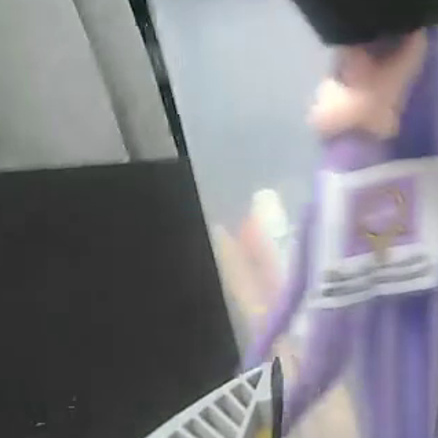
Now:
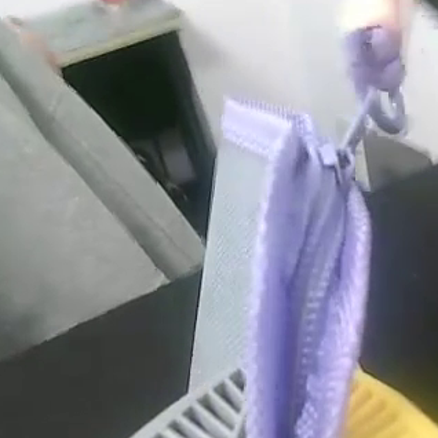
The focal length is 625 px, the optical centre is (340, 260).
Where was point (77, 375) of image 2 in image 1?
[20, 269]
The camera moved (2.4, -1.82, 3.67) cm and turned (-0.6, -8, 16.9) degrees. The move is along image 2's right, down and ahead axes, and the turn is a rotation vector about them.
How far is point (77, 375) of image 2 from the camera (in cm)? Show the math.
Same point in image 1: (20, 269)
Lens distortion: small
Corrected for the turn = (20, 269) rotated by (0.6, 8, -16.9) degrees = (137, 337)
Parallax in x = 137 - 77 = 60 px
Pixels from centre = 137 - 340 = -203 px
Depth = (focal length × move right - pixels from centre × move ahead) / parallax = (625 × 2.4 - (-203) × 3.67) / 60 = (1500 - (-745.01)) / 60 = 2245.01 / 60 = 37.4 cm
